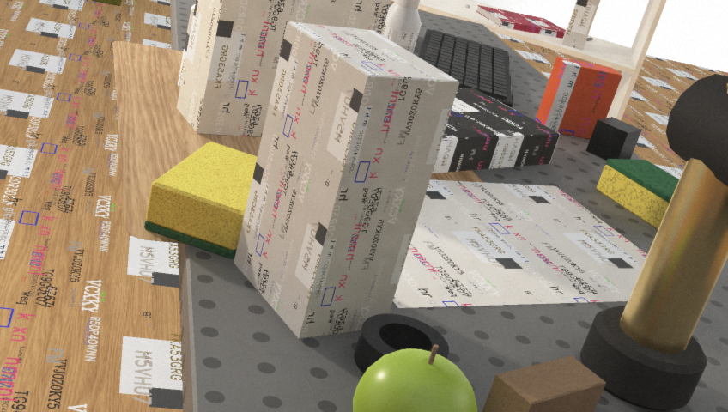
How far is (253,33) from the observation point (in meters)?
0.78

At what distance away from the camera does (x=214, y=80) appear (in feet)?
2.56

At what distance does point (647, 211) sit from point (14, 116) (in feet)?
6.51

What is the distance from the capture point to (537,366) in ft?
1.59

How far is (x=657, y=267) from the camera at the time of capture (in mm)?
557

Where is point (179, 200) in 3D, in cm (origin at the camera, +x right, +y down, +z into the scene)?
(-12.1, -0.4, 60.1)

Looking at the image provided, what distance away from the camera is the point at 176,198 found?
0.60 meters

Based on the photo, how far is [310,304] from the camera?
532 mm

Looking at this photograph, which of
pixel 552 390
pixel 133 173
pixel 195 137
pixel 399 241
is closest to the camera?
pixel 552 390

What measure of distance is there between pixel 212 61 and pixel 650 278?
1.332 ft

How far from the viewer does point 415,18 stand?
1.12 metres

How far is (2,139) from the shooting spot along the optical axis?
2.29m

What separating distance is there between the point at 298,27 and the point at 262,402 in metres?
0.21

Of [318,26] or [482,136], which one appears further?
[482,136]

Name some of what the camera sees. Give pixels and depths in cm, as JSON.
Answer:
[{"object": "box", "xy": [341, 176], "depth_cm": 50.0}, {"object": "sponge", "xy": [638, 188], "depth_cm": 89.2}]

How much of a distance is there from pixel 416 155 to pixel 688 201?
0.16 meters

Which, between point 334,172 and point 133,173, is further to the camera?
point 133,173

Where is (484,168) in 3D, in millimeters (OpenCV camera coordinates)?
(120, -37, 908)
